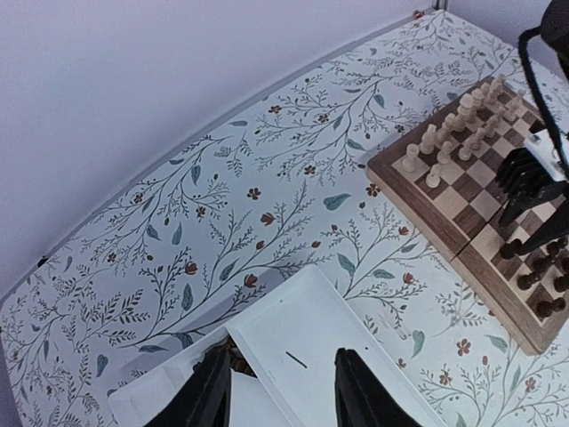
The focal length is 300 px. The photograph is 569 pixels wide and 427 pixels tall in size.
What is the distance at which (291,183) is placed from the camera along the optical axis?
364mm

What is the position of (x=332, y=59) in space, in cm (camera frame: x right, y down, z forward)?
(8.7, -25.7, 47.1)

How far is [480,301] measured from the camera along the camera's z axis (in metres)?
0.257

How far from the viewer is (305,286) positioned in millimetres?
300

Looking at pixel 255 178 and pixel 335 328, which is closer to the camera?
pixel 335 328

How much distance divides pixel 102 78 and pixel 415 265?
42.6 centimetres

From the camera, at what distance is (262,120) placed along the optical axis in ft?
1.395

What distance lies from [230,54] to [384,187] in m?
0.288

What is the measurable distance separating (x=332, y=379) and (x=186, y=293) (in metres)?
0.183

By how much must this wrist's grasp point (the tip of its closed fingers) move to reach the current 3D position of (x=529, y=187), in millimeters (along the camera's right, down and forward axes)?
(147, -65, 45)

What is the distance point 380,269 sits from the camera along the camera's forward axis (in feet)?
0.970

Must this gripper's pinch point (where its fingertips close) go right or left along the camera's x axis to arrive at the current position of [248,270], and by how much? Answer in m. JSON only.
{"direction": "left", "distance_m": 0.036}

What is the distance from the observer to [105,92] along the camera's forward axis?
32.6 cm

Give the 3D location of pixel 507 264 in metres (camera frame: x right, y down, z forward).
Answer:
(0.226, 0.056, 0.244)

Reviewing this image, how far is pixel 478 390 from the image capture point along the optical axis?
0.707 feet

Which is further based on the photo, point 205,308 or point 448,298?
point 205,308

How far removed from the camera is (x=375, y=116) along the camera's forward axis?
1.289ft

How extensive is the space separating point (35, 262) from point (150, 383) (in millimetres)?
315

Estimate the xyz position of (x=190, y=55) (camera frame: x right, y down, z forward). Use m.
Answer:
(-0.125, -0.210, 0.366)

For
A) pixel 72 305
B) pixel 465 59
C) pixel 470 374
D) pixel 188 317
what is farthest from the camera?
pixel 465 59

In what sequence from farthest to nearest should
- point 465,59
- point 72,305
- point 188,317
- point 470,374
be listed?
point 465,59 > point 72,305 > point 188,317 > point 470,374

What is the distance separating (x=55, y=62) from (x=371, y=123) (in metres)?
0.410

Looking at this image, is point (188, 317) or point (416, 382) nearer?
point (416, 382)

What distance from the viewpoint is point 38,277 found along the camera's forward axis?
372 millimetres

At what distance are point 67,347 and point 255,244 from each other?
0.986ft

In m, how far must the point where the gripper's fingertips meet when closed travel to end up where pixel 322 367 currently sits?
0.196

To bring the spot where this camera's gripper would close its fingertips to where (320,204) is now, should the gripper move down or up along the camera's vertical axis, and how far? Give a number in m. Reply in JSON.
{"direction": "up", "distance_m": 0.058}
